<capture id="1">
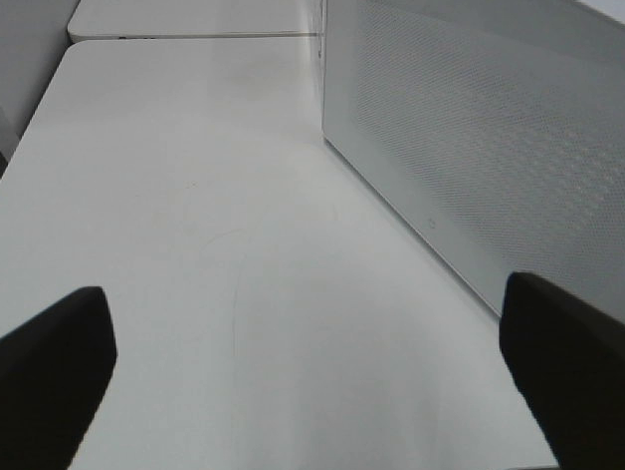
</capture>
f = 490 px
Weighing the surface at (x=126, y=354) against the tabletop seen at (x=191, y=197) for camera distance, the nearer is the surface at (x=126, y=354).
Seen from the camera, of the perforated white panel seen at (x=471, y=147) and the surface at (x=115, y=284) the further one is the surface at (x=115, y=284).
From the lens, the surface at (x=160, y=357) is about 38.2 cm away.
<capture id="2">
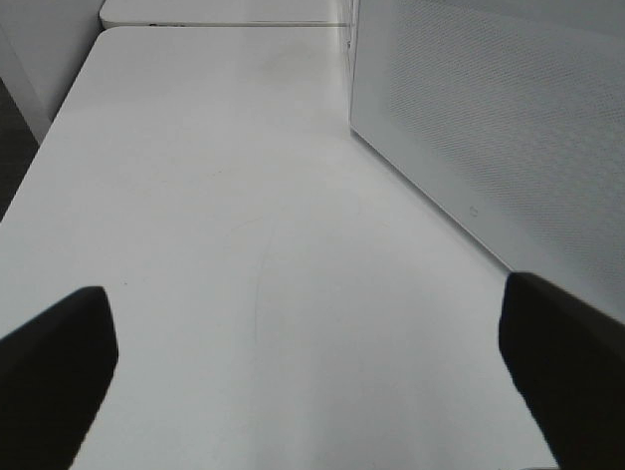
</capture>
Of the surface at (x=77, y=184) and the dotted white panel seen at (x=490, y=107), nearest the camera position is the dotted white panel seen at (x=490, y=107).
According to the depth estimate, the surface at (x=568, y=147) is 29.8 cm from the camera.
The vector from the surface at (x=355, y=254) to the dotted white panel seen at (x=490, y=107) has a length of 17.1 cm.
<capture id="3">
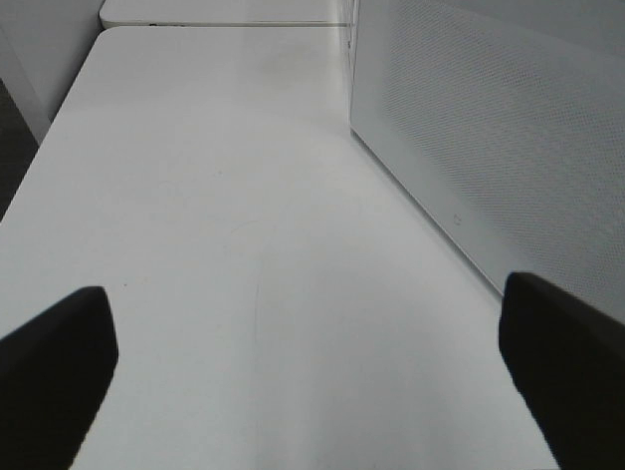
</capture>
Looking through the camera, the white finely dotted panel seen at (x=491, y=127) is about 35.1 cm away.
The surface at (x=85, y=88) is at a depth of 61.2 cm.
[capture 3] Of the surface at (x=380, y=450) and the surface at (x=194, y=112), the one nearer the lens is the surface at (x=380, y=450).
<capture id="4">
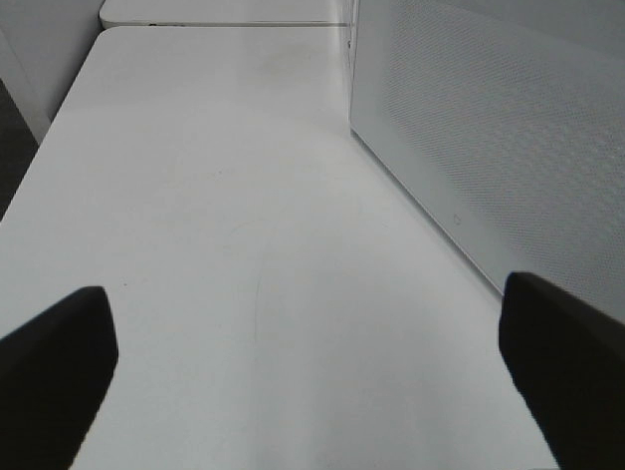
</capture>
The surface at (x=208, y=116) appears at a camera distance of 57.4 cm.
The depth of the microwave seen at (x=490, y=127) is 35.2 cm.
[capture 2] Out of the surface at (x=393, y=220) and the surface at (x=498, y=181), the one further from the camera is the surface at (x=393, y=220).
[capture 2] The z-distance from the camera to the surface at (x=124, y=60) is 65.4 cm.
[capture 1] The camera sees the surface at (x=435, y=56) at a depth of 34.1 cm.
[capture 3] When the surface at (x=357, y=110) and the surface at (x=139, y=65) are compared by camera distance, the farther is the surface at (x=139, y=65).
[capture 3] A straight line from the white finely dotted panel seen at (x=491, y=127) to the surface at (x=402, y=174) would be 14.5 cm long.
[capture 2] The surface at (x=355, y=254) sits 44.6 cm from the camera.
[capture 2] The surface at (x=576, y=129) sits 28.8 cm from the camera.
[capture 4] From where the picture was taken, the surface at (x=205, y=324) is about 40.2 cm away.
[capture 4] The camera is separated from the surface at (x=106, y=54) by 66.2 cm.
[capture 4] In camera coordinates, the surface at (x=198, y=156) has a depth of 53.1 cm.
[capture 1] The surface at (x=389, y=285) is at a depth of 42.7 cm.
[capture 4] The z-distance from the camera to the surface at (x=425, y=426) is 35.1 cm.
